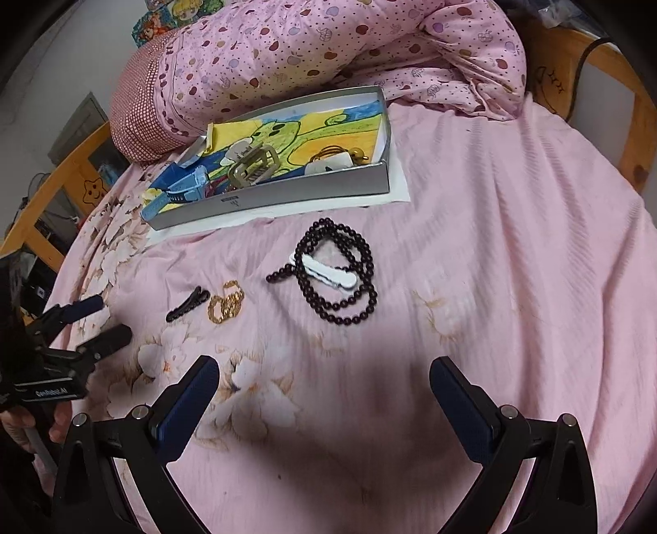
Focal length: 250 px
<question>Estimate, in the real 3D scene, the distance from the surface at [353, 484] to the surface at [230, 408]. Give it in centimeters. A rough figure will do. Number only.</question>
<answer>10</answer>
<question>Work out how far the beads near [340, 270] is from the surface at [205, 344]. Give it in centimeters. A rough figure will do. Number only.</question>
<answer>13</answer>
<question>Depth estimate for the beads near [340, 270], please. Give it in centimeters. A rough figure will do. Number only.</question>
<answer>19</answer>
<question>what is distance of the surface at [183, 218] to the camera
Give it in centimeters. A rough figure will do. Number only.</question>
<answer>29</answer>
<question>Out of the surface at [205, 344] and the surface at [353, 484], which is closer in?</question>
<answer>surface at [353, 484]</answer>
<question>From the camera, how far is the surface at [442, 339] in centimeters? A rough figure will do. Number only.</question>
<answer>14</answer>
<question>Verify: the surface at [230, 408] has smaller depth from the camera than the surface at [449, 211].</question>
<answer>yes</answer>
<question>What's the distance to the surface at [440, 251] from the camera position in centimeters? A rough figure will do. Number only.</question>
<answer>17</answer>
